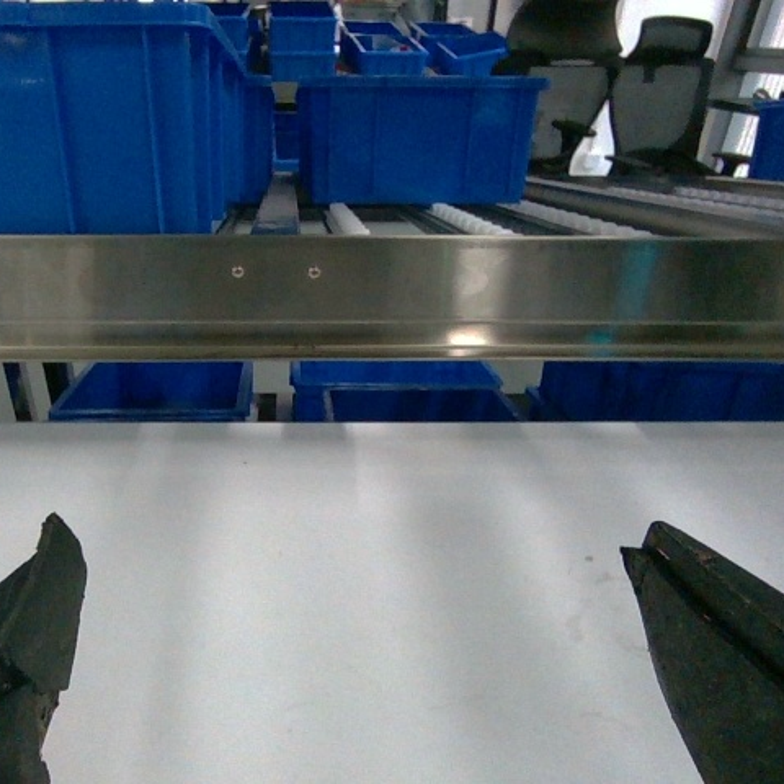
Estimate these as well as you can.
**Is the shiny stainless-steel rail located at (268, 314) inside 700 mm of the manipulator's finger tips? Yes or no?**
yes

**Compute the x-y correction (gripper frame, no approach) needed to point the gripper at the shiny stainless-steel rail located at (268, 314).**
35 mm to the left; 132 mm down

